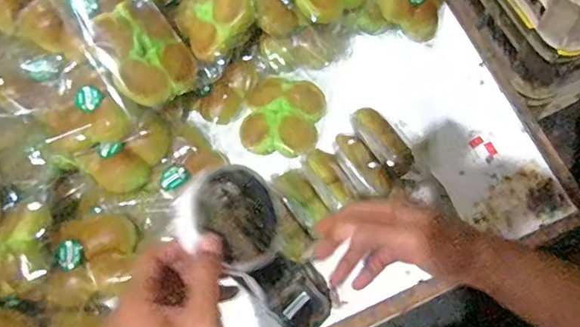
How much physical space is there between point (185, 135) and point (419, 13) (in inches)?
14.94

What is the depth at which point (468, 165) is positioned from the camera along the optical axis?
0.707 metres

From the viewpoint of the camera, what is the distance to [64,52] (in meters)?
0.703

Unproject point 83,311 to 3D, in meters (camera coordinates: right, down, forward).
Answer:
(-0.244, 0.176, 0.651)

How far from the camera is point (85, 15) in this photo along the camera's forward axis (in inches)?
26.06

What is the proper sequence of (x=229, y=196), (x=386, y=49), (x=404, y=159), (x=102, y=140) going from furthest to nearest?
(x=386, y=49) > (x=102, y=140) > (x=404, y=159) > (x=229, y=196)

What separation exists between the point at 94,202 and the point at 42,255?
89 mm

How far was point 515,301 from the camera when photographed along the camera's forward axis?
428 millimetres

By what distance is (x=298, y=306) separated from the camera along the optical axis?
0.571 meters

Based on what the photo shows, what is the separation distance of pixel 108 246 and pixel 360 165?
33.1 centimetres

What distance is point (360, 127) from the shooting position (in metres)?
0.639

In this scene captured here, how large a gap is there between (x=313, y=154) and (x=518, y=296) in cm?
30.2

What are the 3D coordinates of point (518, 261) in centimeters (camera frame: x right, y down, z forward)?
(19.9, 8.5, 43.0)

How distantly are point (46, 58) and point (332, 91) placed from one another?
0.387 meters

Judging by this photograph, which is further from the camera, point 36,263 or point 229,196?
point 36,263

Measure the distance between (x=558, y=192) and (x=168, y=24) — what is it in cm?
58.1

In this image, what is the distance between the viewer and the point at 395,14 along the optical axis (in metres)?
0.740

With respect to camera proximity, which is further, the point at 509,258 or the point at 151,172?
the point at 151,172

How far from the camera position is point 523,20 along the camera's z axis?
28.63 inches

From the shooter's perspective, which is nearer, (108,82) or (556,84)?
(108,82)

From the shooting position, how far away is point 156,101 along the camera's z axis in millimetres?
692

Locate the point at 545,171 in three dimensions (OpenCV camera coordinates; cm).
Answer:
(35.7, 1.1, 68.6)

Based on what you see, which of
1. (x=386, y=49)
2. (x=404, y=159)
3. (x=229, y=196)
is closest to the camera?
(x=229, y=196)
